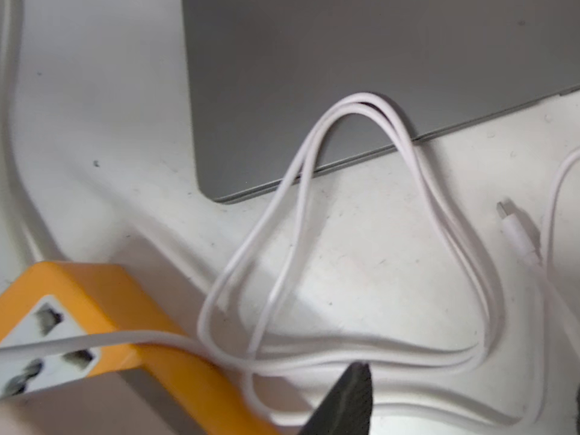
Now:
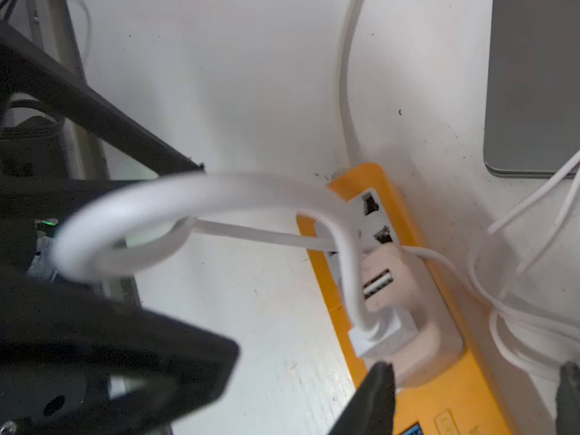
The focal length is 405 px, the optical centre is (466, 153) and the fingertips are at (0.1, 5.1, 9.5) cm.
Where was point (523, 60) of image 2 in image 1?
[228, 57]
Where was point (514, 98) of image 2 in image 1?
[225, 106]
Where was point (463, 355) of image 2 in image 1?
out of view
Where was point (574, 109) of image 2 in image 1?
[294, 98]
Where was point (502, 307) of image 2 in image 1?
[253, 365]
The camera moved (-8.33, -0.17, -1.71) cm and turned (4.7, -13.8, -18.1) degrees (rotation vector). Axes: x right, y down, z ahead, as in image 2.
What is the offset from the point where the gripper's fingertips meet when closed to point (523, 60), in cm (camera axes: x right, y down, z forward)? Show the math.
Match in image 1: (228, 57)
Lens distortion: small
With the camera's turn undone = (228, 57) rotated by (-4.7, 13.8, 18.1) degrees = (378, 51)
Shift in x = 378 - 523 = -145 px
Pixels from centre = 378 - 466 = -88 px
Depth = (focal length × move right - pixels from centre × move ahead) / shift = (405 × (-8.33) - (-88) × (-1.71)) / (-145) = (-3373.65 - 150.48) / (-145) = -3524.13 / (-145) = 24.3 cm
Right of the camera ≈ 3.4 cm
Down from the camera ≈ -5.2 cm
Offset = (right, down, depth) - fingertips = (3.4, -5.2, 24.3) - (0.1, 5.1, 9.5) = (3.3, -10.3, 14.8) cm
Between the fingers? no
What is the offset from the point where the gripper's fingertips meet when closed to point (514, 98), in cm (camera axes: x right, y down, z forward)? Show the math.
Match in image 1: (225, 106)
Lens distortion: small
With the camera's turn undone = (225, 106) rotated by (-4.7, 13.8, 18.1) degrees = (361, 92)
Shift in x = 361 - 514 = -153 px
Pixels from centre = 361 - 466 = -105 px
Depth = (focal length × move right - pixels from centre × move ahead) / shift = (405 × (-8.33) - (-105) × (-1.71)) / (-153) = (-3373.65 - 179.55) / (-153) = -3553.2 / (-153) = 23.2 cm
Right of the camera ≈ 2.7 cm
Down from the camera ≈ -2.9 cm
Offset = (right, down, depth) - fingertips = (2.7, -2.9, 23.2) - (0.1, 5.1, 9.5) = (2.6, -8.0, 13.7) cm
Between the fingers? no
